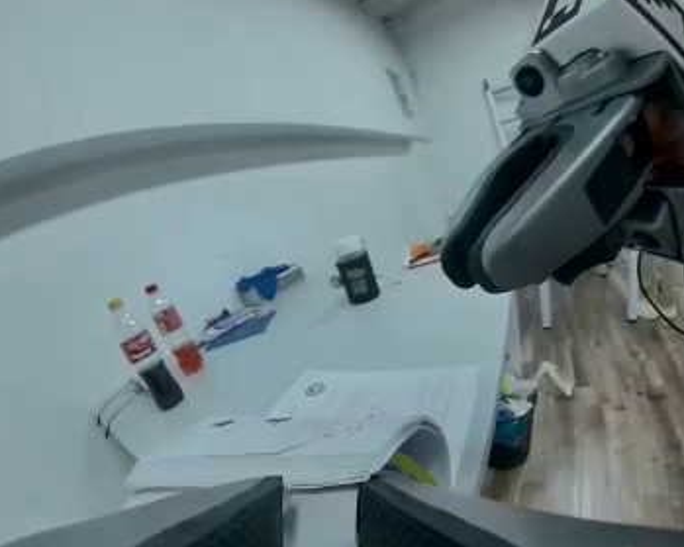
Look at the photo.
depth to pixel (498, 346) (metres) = 0.4
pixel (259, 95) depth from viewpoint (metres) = 1.3
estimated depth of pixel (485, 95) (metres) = 3.1
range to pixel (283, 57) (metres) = 1.5
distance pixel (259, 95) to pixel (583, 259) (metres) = 1.6
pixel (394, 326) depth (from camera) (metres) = 0.5
